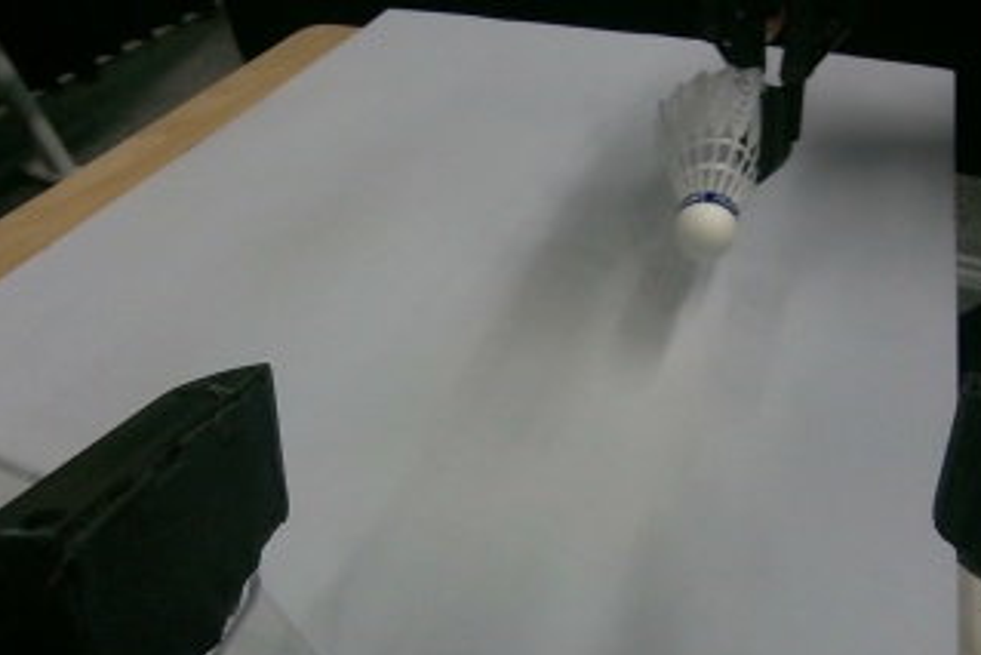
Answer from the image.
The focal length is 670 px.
**What's the minimum gripper opening that fits around the white shuttlecock?
A) 38 mm
B) 21 mm**
A

**So how far away from us is the white shuttlecock in this picture?
A) 200 mm
B) 292 mm
C) 137 mm
D) 427 mm**
B

